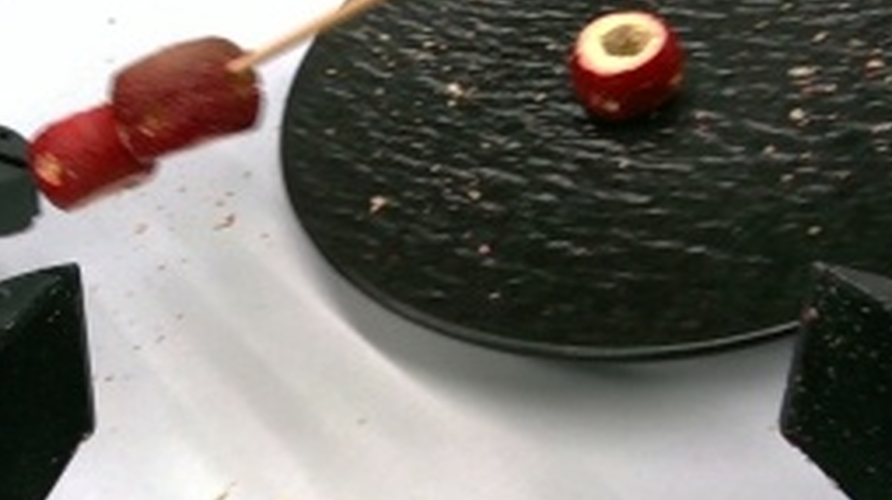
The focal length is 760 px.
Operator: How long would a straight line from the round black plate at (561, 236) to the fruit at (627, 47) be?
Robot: 6.3 cm.
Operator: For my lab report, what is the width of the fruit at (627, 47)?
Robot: 3.0 cm.
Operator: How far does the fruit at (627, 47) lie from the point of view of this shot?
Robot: 21.8 cm.
